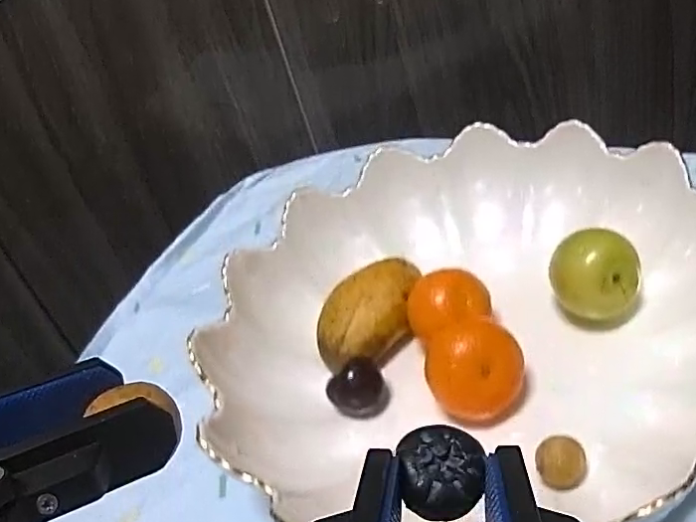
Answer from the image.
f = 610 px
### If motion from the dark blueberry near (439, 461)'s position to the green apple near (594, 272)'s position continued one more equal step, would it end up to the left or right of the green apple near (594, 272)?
Right

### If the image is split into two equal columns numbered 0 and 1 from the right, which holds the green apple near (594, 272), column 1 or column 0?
Column 0

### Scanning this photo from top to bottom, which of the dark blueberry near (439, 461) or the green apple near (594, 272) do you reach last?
The dark blueberry

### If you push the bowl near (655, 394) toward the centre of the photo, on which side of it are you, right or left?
Right

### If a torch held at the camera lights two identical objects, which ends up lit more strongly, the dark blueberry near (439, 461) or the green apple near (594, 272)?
The dark blueberry

